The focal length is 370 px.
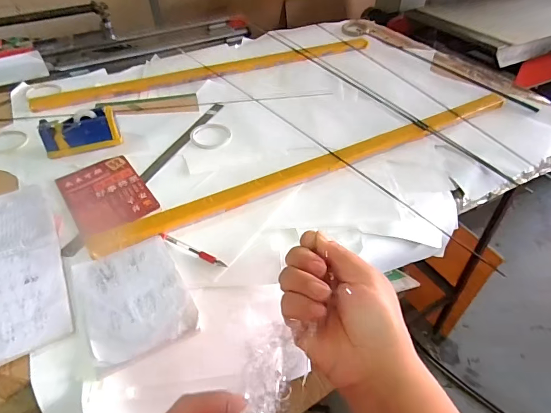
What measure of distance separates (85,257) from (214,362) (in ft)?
0.87

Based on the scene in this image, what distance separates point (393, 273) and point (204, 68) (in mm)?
860

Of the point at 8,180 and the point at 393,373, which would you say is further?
the point at 8,180

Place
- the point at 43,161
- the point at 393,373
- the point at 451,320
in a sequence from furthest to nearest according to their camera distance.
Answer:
1. the point at 451,320
2. the point at 43,161
3. the point at 393,373

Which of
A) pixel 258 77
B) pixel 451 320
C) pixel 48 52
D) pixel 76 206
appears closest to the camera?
pixel 76 206

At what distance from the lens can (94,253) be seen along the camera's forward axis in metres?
0.59

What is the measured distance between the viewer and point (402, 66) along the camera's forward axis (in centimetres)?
111.2

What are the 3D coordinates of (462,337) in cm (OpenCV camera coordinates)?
(74.3, 52.0, 147.9)

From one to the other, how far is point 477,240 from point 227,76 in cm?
93.9

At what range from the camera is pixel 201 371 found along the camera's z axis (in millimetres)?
491

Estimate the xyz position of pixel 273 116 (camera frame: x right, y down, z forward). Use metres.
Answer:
(-0.004, -0.209, 0.869)

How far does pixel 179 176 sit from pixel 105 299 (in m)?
0.29

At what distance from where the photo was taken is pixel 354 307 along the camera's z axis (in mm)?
247

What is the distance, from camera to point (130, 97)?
963mm

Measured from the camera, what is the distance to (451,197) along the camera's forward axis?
2.342ft

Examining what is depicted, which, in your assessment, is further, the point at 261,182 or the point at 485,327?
the point at 485,327

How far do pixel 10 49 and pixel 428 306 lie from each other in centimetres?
185.5

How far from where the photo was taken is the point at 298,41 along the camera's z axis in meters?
1.24

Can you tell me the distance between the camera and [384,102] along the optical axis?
959mm

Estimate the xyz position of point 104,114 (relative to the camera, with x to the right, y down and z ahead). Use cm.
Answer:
(-35.7, -19.1, 77.6)

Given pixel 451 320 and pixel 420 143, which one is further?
pixel 451 320

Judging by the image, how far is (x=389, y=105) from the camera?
0.94 m

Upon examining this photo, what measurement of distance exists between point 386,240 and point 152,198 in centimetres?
42.4
